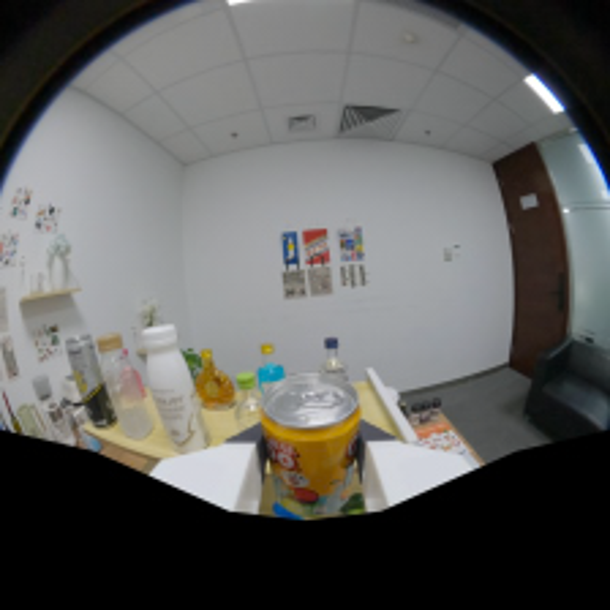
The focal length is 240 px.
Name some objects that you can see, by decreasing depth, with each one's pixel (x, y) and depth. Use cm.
1. colorful poster: [314, 241]; 196.6 cm
2. colorful poster: [290, 238]; 196.5 cm
3. colorful poster: [349, 241]; 196.1 cm
4. amber glass bottle: [216, 393]; 32.0 cm
5. blue liquid bottle: [268, 374]; 30.8 cm
6. clear plastic bottle: [333, 366]; 30.8 cm
7. clear plastic bottle: [123, 385]; 21.7 cm
8. bottle with green cap: [249, 404]; 21.0 cm
9. white bottle: [172, 388]; 20.4 cm

